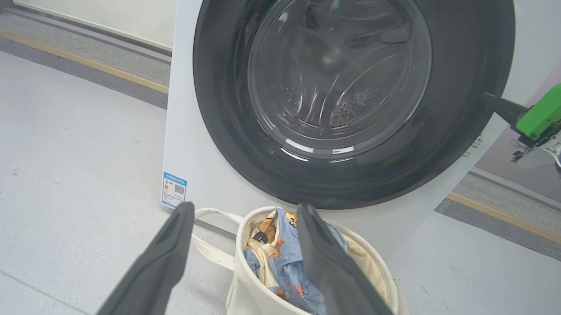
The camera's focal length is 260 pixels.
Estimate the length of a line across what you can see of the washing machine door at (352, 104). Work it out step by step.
Real span ≈ 45.3 cm
Edges: (198, 104), (486, 104)
Span in the image = 486 - 198 = 288 px
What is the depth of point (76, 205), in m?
0.701
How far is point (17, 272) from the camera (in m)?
0.525
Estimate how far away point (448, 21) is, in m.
0.328
